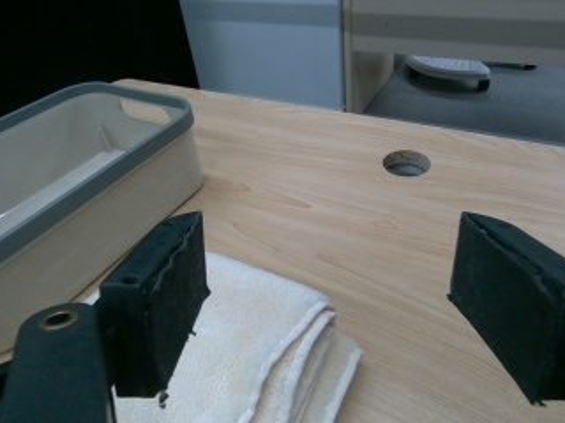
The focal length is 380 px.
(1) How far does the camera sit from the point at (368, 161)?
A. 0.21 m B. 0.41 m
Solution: B.
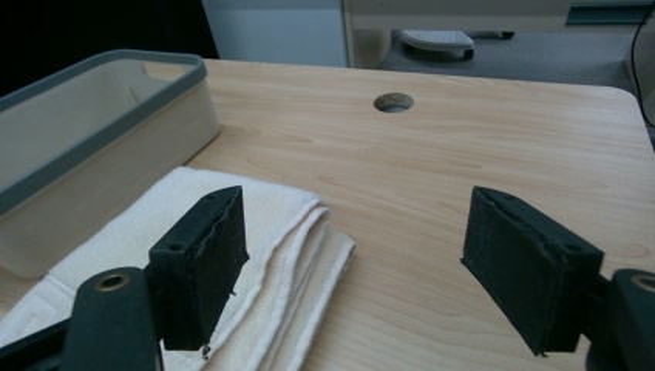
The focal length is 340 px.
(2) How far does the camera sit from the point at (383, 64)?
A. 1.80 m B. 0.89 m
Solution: A.
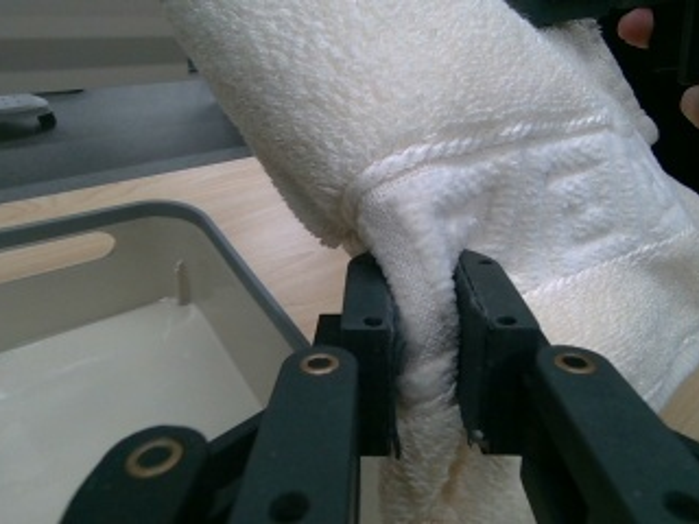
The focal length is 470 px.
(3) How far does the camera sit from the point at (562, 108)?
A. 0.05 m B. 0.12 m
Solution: B.
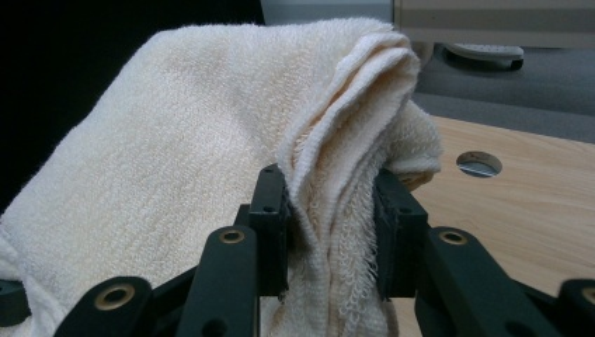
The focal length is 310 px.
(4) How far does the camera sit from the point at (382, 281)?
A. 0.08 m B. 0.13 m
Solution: A.
